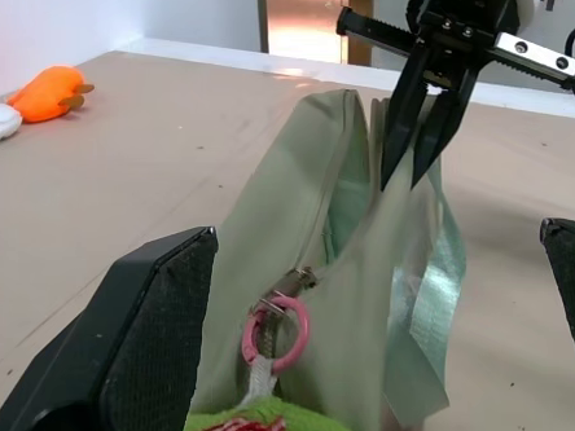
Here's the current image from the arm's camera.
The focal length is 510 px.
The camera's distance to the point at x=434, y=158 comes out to 24 centimetres.
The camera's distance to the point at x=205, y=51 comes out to 87 centimetres.
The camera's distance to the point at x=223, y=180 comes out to 51 centimetres.
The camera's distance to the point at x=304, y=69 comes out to 80 centimetres.
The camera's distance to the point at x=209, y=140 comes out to 59 centimetres.
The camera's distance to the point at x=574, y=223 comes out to 9 centimetres.
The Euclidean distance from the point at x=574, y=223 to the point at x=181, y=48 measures 87 centimetres.
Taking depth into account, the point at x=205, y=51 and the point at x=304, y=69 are 18 centimetres apart.
